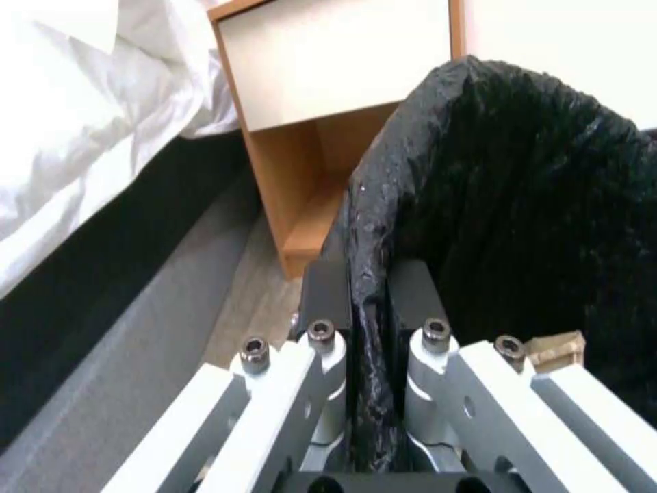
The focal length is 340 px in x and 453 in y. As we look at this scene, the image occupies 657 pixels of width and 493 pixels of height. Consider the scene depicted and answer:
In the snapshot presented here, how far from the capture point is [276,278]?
0.799 meters

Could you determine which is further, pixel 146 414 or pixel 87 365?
pixel 146 414

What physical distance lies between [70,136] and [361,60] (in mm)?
384

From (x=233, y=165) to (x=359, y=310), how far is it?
0.745 metres

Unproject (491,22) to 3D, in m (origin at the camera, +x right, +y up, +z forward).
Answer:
(0.342, 0.365, 0.716)

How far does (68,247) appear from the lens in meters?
0.418

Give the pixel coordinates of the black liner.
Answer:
(534, 205)

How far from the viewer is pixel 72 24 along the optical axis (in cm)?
33.1

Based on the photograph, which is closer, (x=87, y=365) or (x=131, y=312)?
(x=87, y=365)

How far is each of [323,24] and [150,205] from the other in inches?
13.73

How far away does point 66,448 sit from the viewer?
41.9cm

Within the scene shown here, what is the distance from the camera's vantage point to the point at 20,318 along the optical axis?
375mm

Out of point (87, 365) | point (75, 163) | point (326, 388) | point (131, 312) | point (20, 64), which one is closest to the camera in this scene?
point (326, 388)

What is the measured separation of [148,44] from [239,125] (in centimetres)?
24.5

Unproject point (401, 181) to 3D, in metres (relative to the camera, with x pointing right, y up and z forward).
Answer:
(0.027, 0.020, 0.128)

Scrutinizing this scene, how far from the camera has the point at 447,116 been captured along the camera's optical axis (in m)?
0.140

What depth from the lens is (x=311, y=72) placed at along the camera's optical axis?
0.543 metres

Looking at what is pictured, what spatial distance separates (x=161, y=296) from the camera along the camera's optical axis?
1.907 ft
